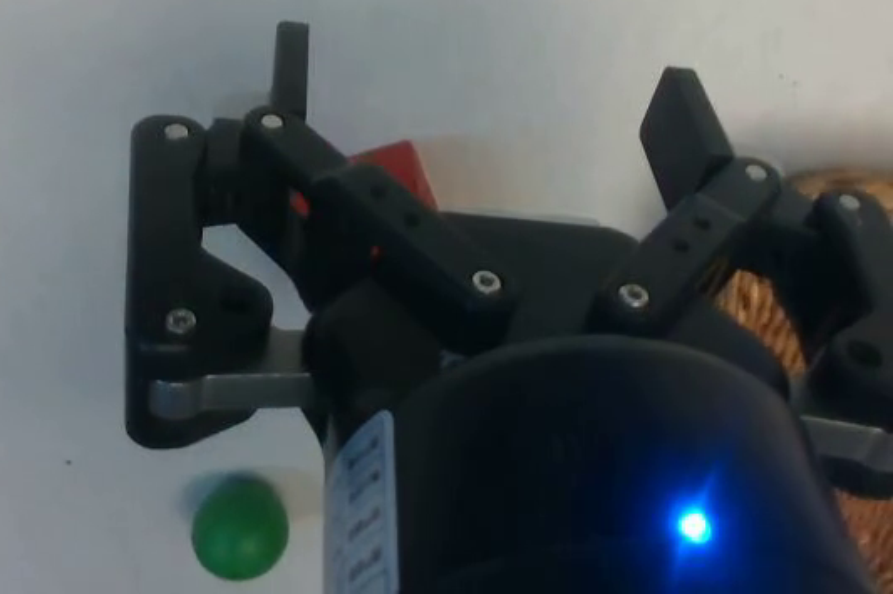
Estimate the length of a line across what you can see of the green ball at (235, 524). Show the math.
Actual size: about 4.1 cm
Endpoints: (208, 497), (273, 562)
Size in the image = sqrt((273 - 208)^2 + (562 - 497)^2) = 92 px
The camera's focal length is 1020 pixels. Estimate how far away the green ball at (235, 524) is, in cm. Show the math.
Depth = focal length * actual size / size in the image = 1020 * 4.1 / 92 = 45.5 cm
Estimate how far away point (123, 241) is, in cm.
39.2
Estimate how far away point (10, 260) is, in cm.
39.6
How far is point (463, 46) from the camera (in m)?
0.345
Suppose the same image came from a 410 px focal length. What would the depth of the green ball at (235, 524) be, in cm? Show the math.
Depth = focal length * actual size / size in the image = 410 * 4.1 / 92 = 18.3 cm
